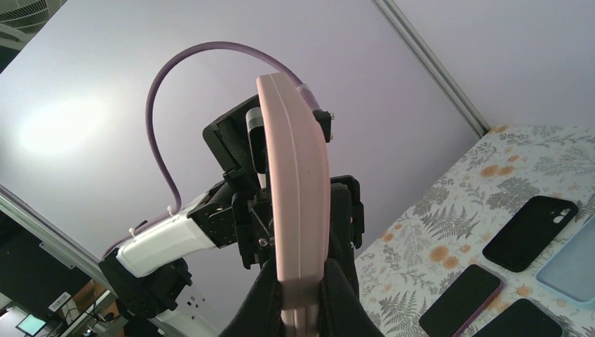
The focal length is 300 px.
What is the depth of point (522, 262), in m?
0.47
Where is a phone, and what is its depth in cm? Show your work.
Position in the image: (476, 287)
Edges: (446, 290), (475, 317)
Span in the image = √((475 − 446)² + (317 − 290)²) = 40 px
Real span ≈ 6.4 cm
Distance = focal length × real span / span in the image = 300 × 6.4 / 40 = 48.0 cm
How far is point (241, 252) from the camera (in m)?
0.24
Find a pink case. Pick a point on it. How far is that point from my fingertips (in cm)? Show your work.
Where the fingertips would meet: at (304, 278), depth ≈ 9.5 cm
Pink case: at (296, 145), depth ≈ 7.1 cm
Ahead = object depth − fingertip depth = 7.1 − 9.5 = -2.4 cm
Right of the fingertips ≈ -0.2 cm
Down from the fingertips ≈ -4.0 cm
Total distance = √(ahead² + right² + down²) = √((-2.4)² + (-0.2)² + (-4.0)²) = 4.7 cm
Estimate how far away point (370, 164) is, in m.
0.85
